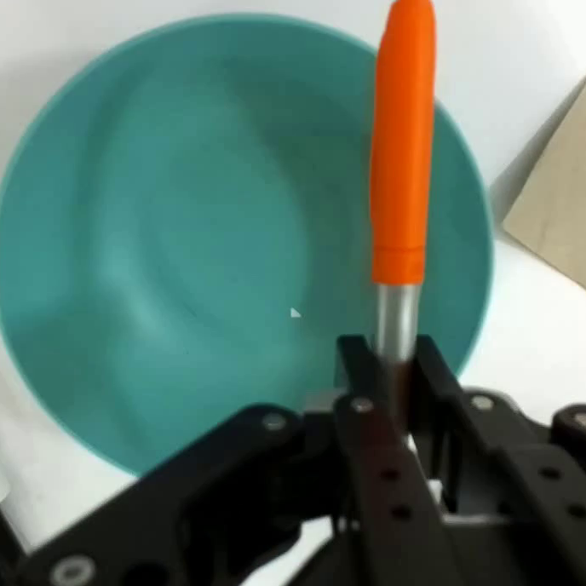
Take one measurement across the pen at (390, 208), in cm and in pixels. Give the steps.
True size ≈ 1.3 cm
Opposite edges: (370, 207), (428, 210)
Apparent size = √((428 - 370)² + (210 - 207)²) = 58 px
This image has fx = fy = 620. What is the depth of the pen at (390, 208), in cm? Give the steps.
Depth = focal length × true size / apparent size = 620 × 1.3 / 58 = 13.9 cm
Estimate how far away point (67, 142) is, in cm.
20.3
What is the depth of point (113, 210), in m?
0.25
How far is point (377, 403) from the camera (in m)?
0.13
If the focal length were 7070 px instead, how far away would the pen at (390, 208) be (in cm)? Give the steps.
Depth = focal length × true size / apparent size = 7070 × 1.3 / 58 = 158.5 cm
